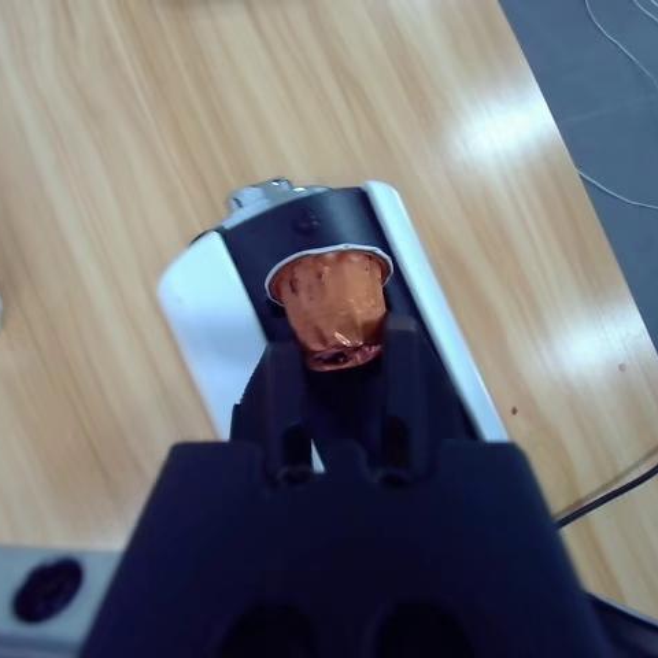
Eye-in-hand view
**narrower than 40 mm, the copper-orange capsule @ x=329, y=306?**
yes

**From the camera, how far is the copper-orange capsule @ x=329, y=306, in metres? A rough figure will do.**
0.11

